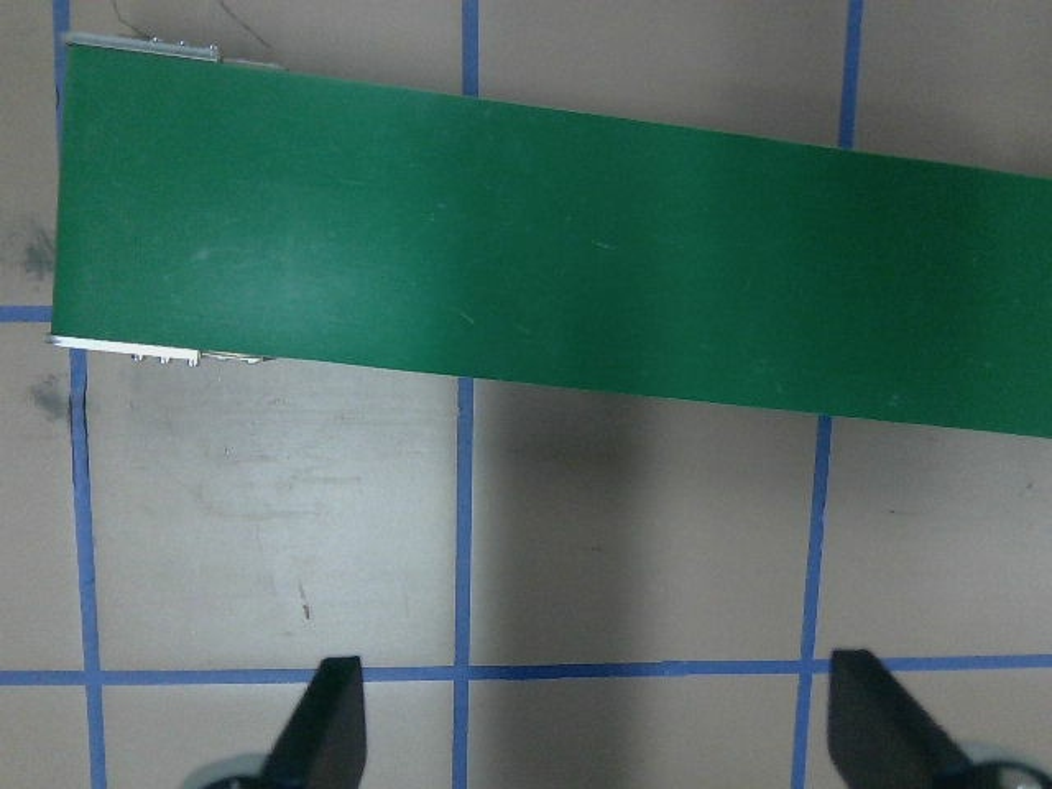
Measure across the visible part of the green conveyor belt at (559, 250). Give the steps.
Real size ≈ 14.9 cm
Edge pixels: (546, 383), (573, 113)
Size in the image = sqrt((573 - 546)^2 + (383 - 113)^2) = 271 px
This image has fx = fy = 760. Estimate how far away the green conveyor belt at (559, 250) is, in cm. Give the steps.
Distance = focal length * real size / size in the image = 760 * 14.9 / 271 = 41.8 cm
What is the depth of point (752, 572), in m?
0.52
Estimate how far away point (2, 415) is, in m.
0.47
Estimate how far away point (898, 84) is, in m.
0.49
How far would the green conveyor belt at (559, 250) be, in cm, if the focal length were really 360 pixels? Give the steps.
Distance = focal length * real size / size in the image = 360 * 14.9 / 271 = 19.8 cm
